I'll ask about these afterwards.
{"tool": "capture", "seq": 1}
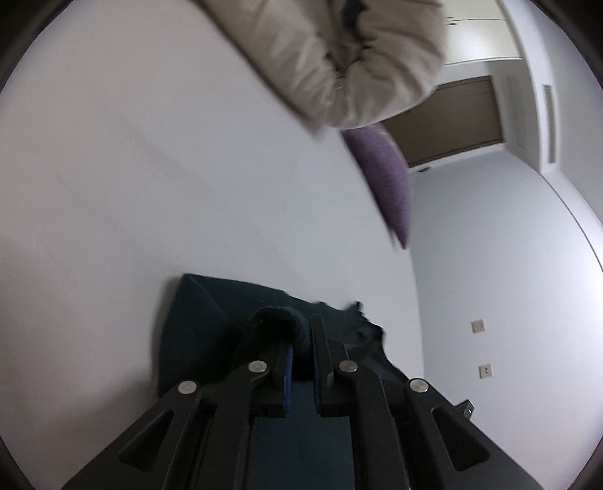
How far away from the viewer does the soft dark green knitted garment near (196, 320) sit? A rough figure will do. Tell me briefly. 108 mm or so.
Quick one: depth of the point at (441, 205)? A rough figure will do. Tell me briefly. 2055 mm, roughly.
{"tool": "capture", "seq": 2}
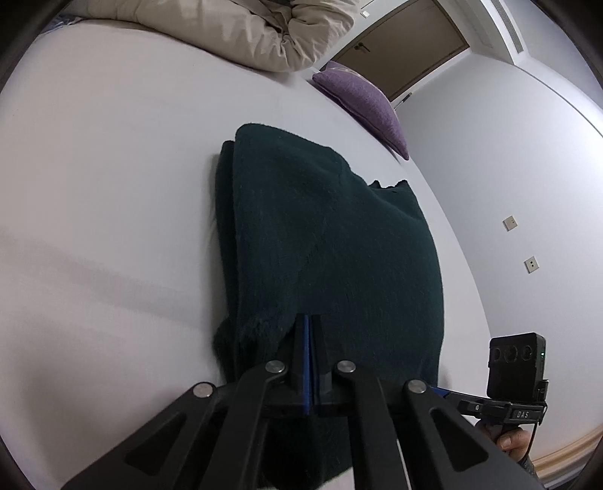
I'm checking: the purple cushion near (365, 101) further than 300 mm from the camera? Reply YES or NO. YES.
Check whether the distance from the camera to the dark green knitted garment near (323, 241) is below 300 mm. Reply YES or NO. YES.
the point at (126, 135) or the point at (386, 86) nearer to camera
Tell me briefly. The point at (126, 135) is nearer.
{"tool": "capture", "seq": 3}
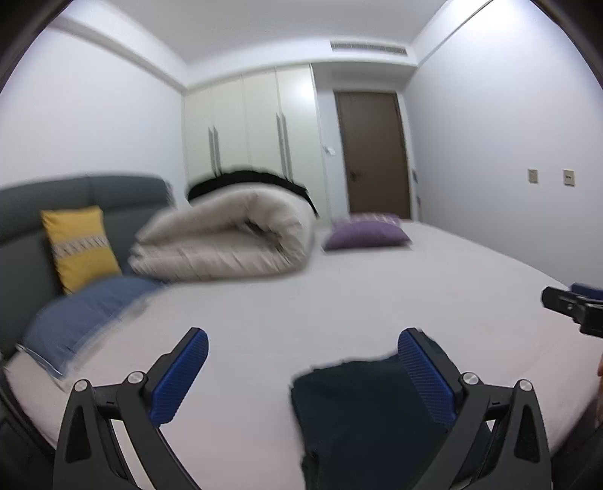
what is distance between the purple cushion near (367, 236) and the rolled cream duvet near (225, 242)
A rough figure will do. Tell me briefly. Close to 665 mm.
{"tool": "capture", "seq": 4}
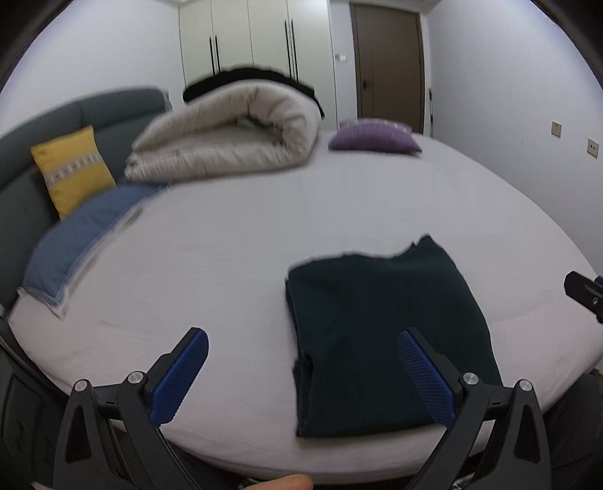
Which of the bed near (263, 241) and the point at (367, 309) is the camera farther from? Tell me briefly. That's the bed near (263, 241).
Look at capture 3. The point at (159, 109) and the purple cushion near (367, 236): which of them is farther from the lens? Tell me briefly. It's the point at (159, 109).
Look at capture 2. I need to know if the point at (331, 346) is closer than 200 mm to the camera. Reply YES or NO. YES.
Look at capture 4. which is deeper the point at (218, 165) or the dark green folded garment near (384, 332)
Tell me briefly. It's the point at (218, 165).
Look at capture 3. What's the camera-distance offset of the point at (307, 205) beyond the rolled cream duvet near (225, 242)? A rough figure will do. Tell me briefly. 267 mm farther.
